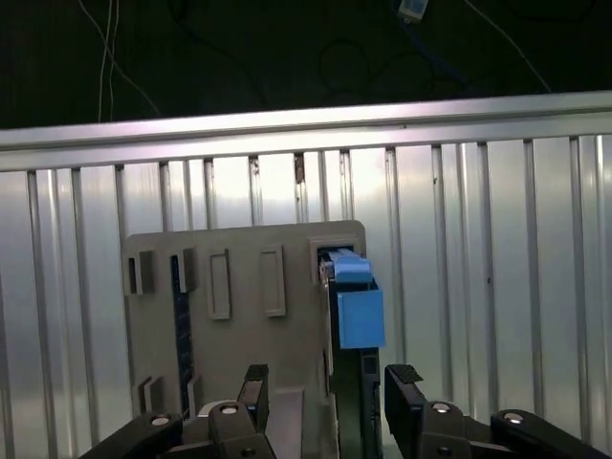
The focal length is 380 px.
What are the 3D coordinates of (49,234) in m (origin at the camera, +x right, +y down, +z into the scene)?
(-0.228, 0.001, 0.337)

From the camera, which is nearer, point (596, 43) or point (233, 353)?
point (233, 353)

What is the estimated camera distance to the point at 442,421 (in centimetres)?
10.6

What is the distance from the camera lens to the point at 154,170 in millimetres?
334

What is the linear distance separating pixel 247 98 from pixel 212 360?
0.975m

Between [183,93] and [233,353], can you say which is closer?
[233,353]

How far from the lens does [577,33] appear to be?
3.666 feet

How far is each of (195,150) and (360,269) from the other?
0.223m

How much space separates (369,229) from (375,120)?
0.094 metres

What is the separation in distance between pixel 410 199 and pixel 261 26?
3.385ft

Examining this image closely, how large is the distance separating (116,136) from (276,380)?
0.839 feet

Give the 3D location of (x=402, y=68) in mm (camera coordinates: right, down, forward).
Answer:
(295, -495, 1131)

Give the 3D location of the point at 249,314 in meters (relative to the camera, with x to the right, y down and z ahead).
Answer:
(-0.047, 0.069, 0.325)

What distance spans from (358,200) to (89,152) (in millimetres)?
242

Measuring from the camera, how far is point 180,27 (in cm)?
115.4

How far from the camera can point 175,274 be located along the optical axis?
11.98 inches

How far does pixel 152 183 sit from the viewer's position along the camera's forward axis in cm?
33.4

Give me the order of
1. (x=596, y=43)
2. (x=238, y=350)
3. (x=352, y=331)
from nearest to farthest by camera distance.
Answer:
(x=352, y=331), (x=238, y=350), (x=596, y=43)

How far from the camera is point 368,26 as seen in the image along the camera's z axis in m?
1.131

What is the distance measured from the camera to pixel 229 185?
0.333 m

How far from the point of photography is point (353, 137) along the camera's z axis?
0.330 m

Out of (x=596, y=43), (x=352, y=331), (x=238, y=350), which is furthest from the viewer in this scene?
(x=596, y=43)

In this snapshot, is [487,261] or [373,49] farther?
[373,49]
